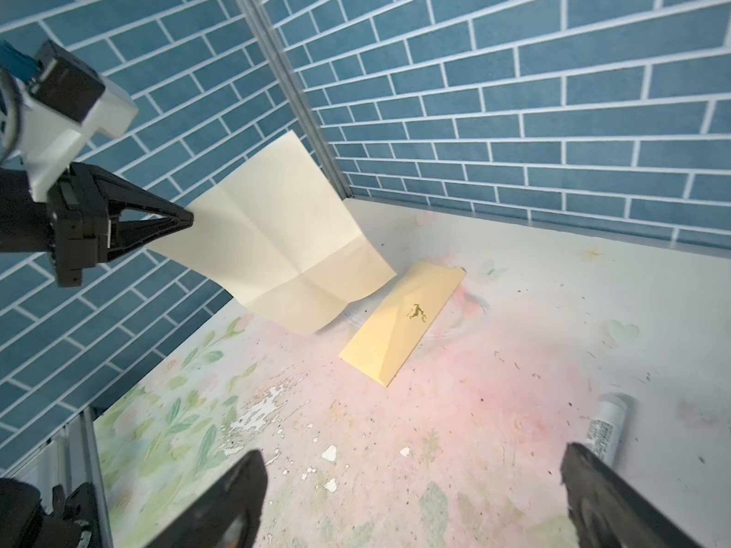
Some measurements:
**If your eyes travel down the frame, which of the glue stick at (x=606, y=426) or the envelope at (x=405, y=320) is the final one they meet?**
the glue stick

**In image coordinates where y increases downward, which object has the smaller y value: the glue stick at (x=606, y=426) or the envelope at (x=405, y=320)?**
the envelope

**Would pulling the glue stick at (x=606, y=426) to the left bring it closer to the centre of the photo?**
yes

**If a second camera were placed far out along the first camera's view direction, facing back at it, which object would it see as closer, the glue stick at (x=606, y=426) or the envelope at (x=405, y=320)?**
the envelope

**Which of the glue stick at (x=606, y=426) or the envelope at (x=405, y=320) would a ball rolled straight from the camera at constant speed take longer to hit, if aimed at each in turn?**
the envelope

